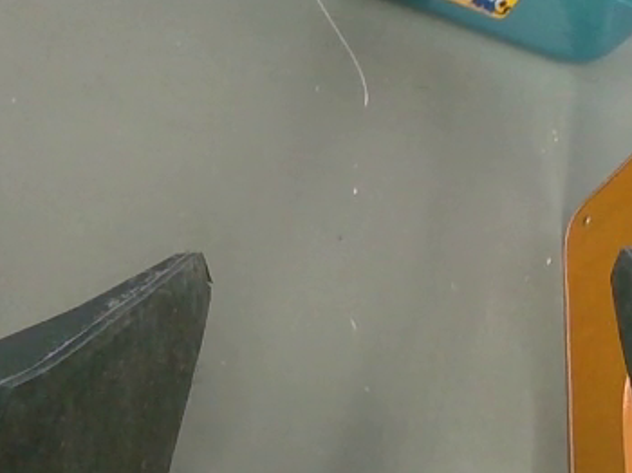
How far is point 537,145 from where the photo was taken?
1.274 ft

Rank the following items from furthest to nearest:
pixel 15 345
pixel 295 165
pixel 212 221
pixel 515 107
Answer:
pixel 515 107 > pixel 295 165 > pixel 212 221 > pixel 15 345

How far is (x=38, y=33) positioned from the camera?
1.133 ft

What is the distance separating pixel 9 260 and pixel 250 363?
10.1cm

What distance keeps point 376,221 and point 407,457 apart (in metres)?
0.11

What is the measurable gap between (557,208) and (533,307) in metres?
0.07

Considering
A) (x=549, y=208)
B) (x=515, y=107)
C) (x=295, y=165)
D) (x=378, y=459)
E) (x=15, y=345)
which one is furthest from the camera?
(x=515, y=107)

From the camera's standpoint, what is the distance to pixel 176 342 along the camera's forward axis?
0.14 meters

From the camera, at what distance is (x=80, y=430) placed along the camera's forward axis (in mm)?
101

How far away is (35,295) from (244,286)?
0.08 metres

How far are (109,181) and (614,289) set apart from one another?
233 mm

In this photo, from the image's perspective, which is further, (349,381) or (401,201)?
(401,201)

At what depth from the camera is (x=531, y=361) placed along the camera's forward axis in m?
0.32

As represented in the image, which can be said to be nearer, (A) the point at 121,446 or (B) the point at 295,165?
(A) the point at 121,446

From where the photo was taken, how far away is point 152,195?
12.52 inches

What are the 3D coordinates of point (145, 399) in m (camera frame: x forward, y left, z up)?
(0.122, 0.028, -0.027)

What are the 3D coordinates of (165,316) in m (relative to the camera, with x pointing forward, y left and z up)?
(0.131, 0.026, -0.014)

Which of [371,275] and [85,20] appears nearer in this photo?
[371,275]

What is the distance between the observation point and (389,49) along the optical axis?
39.7cm

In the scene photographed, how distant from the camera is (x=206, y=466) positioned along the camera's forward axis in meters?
0.27

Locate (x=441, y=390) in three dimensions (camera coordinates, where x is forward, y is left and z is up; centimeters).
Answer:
(30.4, -5.4, -6.6)

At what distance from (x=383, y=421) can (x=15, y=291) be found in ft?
0.50

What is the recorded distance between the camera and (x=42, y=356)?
97 mm
